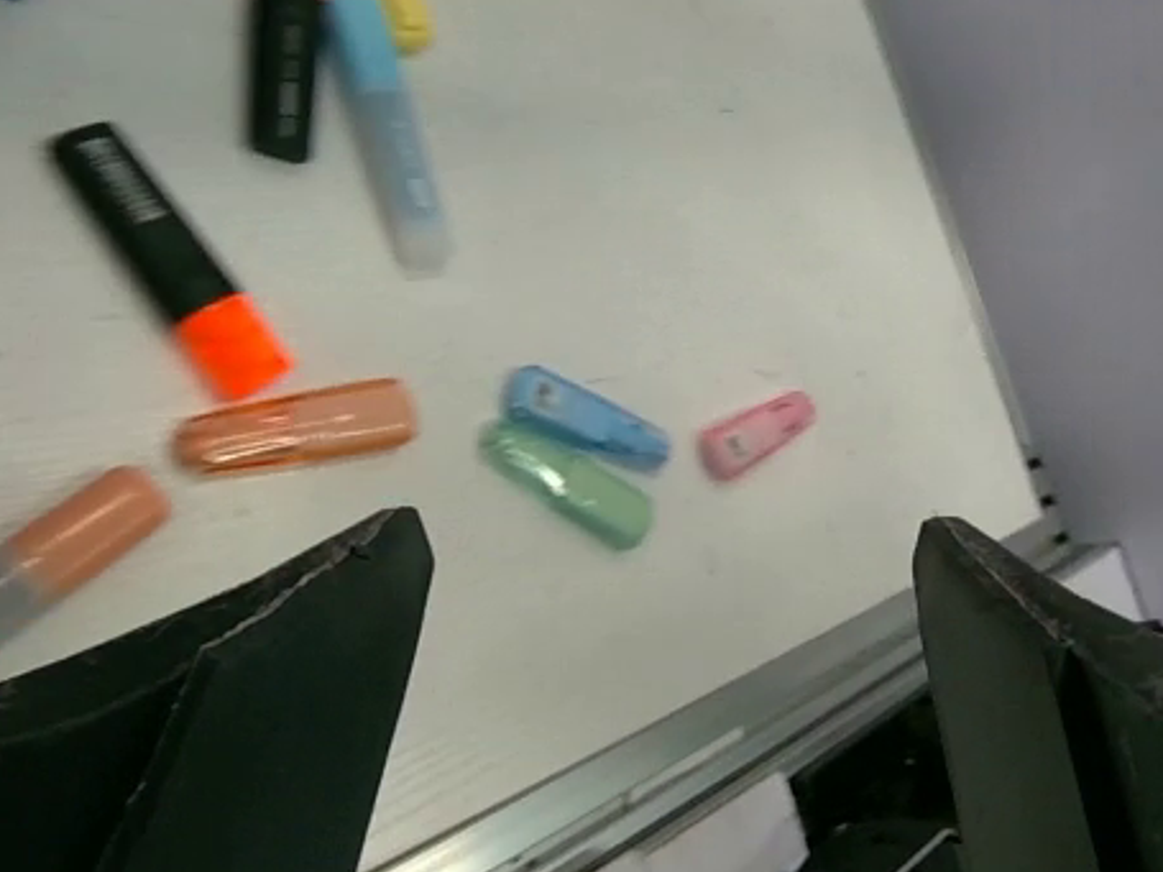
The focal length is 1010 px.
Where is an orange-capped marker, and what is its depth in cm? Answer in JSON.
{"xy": [221, 331], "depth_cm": 34.8}
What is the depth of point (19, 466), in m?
0.31
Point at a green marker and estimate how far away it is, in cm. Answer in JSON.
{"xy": [584, 492], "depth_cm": 43.8}
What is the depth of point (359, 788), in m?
0.12
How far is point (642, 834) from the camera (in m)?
0.43
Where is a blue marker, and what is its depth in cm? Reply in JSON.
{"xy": [369, 62], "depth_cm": 41.7}
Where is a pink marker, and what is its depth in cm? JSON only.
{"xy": [755, 433], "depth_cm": 51.6}
